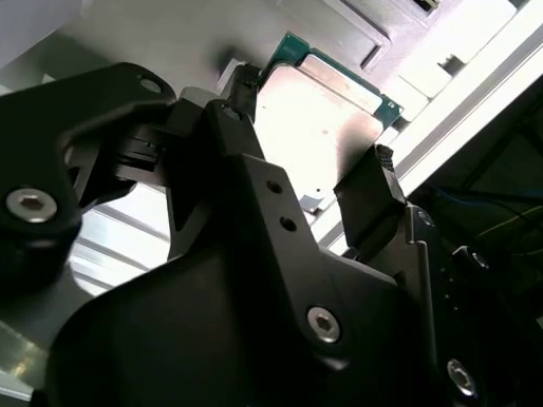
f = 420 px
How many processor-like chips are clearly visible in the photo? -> One
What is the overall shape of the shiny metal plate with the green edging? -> It is roughly rectangular.
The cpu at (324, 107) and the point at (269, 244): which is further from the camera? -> The cpu at (324, 107).
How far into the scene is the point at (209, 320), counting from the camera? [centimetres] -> 6.8 centimeters.
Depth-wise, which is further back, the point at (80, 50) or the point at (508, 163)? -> The point at (508, 163).
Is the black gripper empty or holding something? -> Holding something
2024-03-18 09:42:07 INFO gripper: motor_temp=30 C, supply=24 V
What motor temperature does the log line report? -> 30 C
